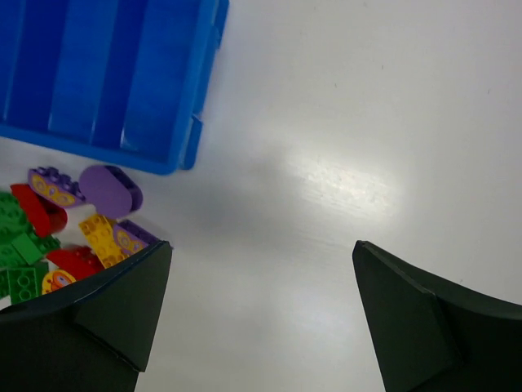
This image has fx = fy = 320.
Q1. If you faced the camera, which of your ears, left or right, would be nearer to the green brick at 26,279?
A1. right

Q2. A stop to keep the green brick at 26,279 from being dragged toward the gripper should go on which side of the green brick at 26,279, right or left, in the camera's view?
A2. right

